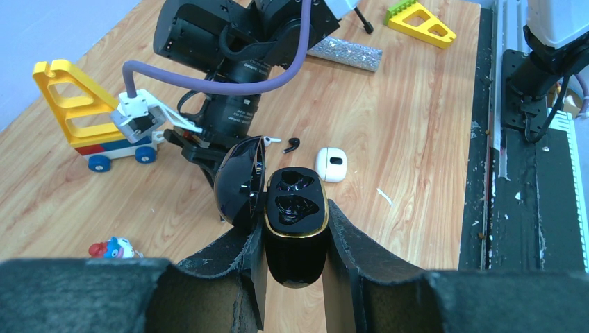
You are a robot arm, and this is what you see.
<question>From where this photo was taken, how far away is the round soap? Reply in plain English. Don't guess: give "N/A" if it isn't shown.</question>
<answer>N/A</answer>
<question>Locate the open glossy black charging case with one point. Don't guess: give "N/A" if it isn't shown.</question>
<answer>(296, 229)</answer>
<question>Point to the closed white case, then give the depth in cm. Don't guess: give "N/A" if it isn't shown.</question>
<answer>(331, 164), 42.9 centimetres</answer>
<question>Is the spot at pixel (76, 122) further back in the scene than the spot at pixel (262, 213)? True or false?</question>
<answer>true</answer>
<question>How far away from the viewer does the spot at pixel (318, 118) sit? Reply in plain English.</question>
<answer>Close to 49.8 centimetres.</answer>
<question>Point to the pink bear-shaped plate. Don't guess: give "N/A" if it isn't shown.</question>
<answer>N/A</answer>
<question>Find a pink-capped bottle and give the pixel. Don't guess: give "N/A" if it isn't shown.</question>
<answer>N/A</answer>
